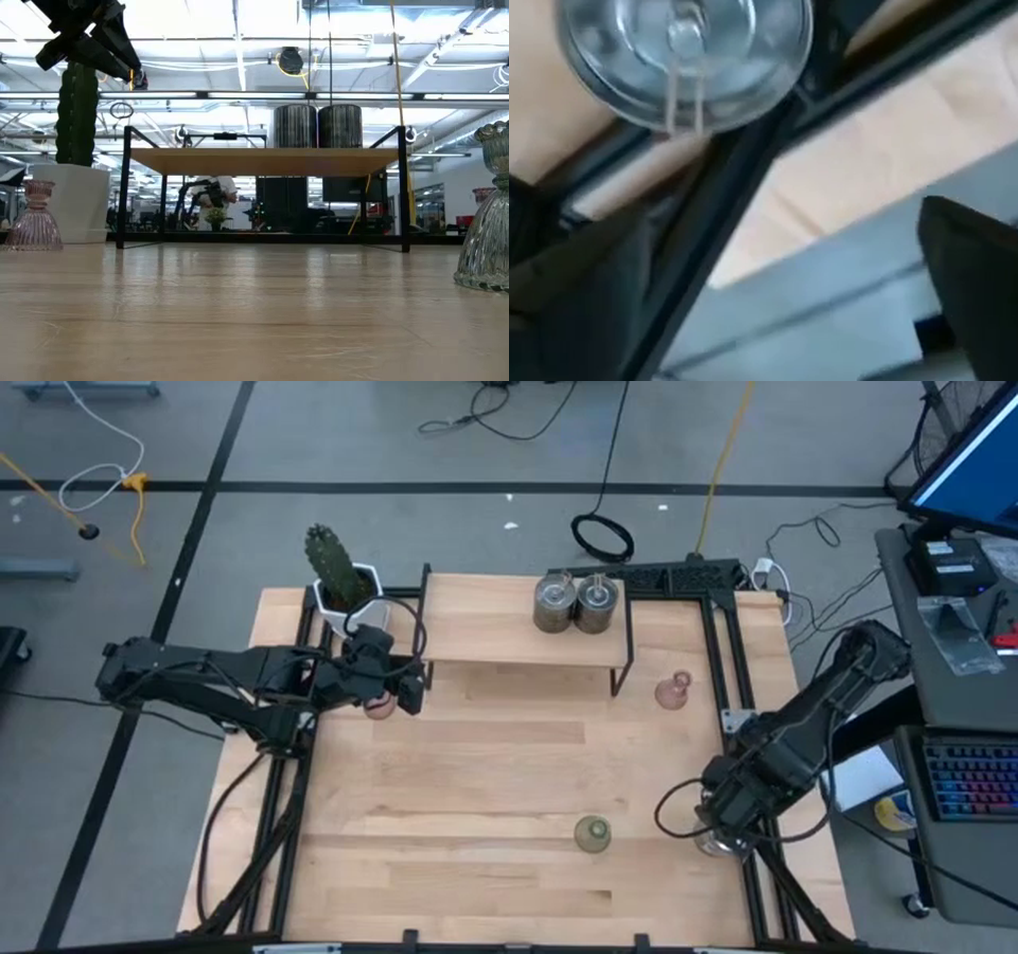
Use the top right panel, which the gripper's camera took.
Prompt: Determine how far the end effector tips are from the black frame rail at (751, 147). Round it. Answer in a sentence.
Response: The gap from the gripper tips to the black frame rail at (751, 147) is around 7 centimeters.

